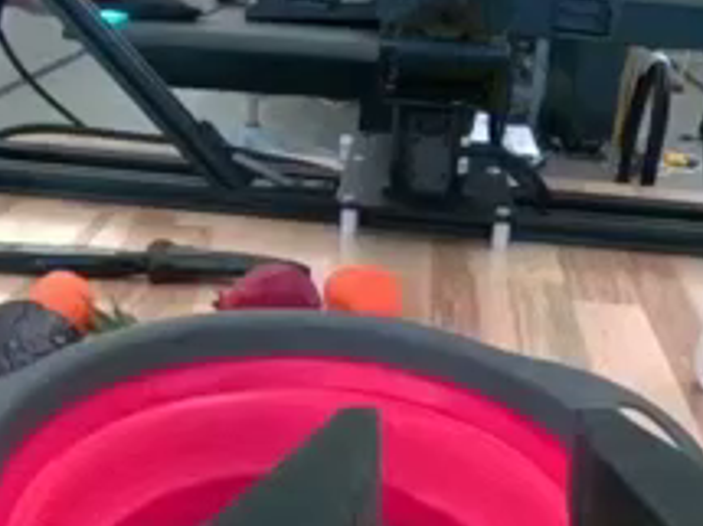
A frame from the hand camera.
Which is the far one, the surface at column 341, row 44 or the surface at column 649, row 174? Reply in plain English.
The surface at column 649, row 174 is farther.
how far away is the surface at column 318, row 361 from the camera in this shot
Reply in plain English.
About 38.0 cm from the camera.
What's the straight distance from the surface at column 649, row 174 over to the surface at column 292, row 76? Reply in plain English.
That's roughly 66.0 cm.
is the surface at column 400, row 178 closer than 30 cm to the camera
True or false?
False.
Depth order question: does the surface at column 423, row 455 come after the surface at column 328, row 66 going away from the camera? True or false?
False.
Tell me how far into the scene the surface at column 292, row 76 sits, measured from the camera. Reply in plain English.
110.2 cm from the camera.
